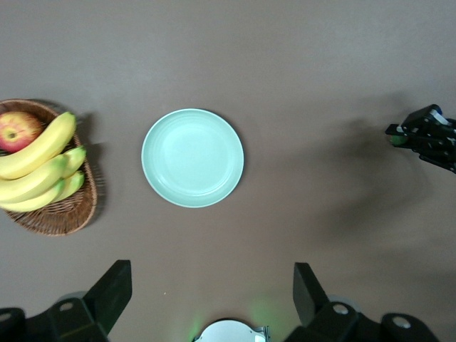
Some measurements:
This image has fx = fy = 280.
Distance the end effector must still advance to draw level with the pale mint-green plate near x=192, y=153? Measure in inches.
15.6 inches
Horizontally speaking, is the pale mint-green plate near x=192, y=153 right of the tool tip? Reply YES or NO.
NO
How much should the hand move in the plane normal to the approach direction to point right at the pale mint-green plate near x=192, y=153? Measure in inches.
2.6 inches left / 2.7 inches up
